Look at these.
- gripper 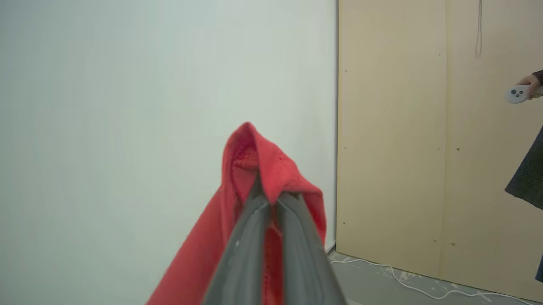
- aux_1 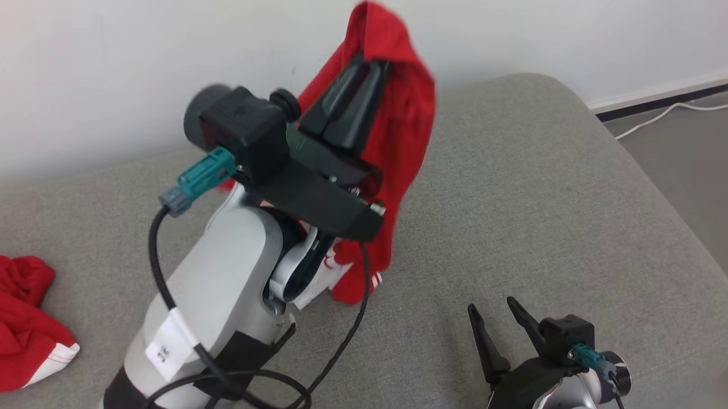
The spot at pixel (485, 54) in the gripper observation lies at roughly 79 cm from the camera.
